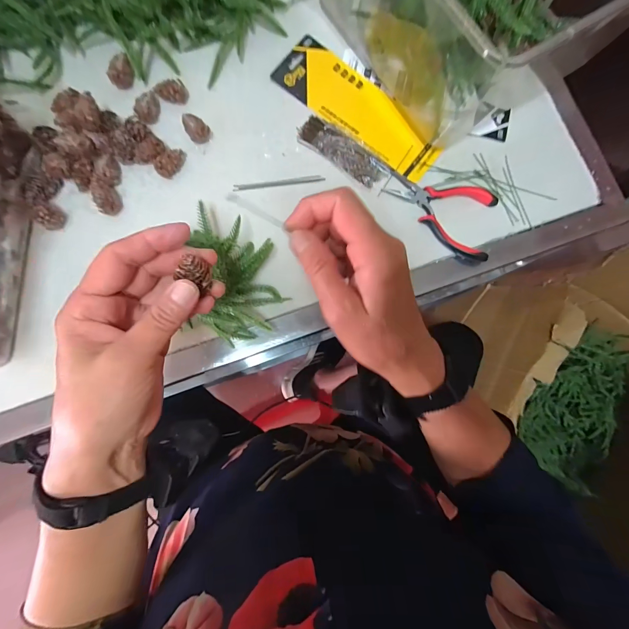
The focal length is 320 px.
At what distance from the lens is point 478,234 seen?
38.3cm

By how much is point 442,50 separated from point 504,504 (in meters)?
0.47

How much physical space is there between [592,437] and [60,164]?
1.44m

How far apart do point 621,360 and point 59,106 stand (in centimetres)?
141.9

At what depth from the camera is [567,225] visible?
15.31 inches

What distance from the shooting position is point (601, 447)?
3.176 ft

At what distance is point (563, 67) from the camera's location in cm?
41.1

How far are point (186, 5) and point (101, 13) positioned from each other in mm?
91

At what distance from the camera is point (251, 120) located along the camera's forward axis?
381 millimetres

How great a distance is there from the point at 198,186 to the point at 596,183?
488 millimetres

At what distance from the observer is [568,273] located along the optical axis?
2.343ft

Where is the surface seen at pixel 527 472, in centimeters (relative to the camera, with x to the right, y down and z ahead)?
(17.8, 13.2, 26.8)

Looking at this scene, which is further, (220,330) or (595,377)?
(595,377)

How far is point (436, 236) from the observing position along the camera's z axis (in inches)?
14.61

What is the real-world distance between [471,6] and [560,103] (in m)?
0.18

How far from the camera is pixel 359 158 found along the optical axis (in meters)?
0.37

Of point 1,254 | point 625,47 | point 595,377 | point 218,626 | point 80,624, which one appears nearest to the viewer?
point 218,626

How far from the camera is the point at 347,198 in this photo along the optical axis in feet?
0.62

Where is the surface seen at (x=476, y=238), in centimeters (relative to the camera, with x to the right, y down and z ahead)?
(19.3, -9.0, 38.1)

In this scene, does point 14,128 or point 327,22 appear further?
point 327,22

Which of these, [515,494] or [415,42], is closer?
[515,494]

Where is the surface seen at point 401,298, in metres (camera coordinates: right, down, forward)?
(0.053, -0.010, 0.196)

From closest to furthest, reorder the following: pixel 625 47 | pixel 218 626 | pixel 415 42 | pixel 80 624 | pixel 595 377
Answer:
pixel 218 626, pixel 80 624, pixel 415 42, pixel 625 47, pixel 595 377
